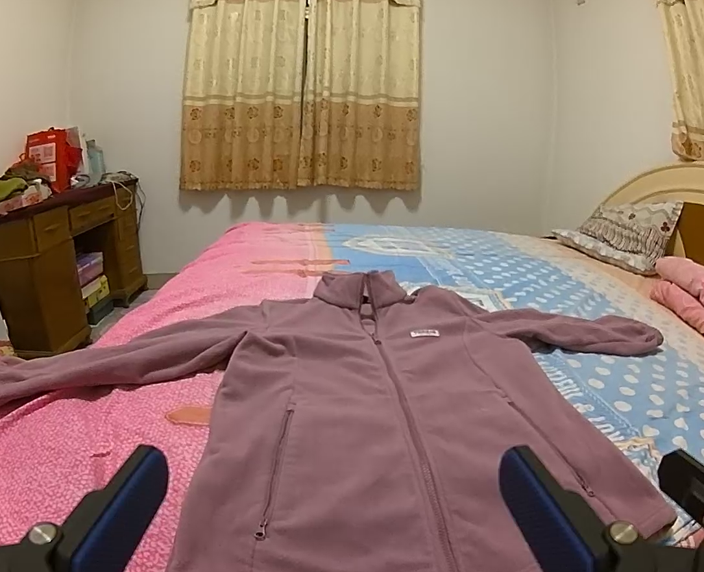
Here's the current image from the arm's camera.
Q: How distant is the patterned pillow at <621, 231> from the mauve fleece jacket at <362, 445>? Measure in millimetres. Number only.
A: 1684
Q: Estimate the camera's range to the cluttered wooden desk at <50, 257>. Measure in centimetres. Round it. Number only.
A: 131
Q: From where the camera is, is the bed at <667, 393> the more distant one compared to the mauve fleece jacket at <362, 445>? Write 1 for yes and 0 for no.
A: 1
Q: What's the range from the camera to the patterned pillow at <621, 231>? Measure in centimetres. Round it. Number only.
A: 147
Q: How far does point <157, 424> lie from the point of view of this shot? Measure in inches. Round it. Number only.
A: 15
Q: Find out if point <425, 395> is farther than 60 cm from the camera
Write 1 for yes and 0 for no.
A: 0
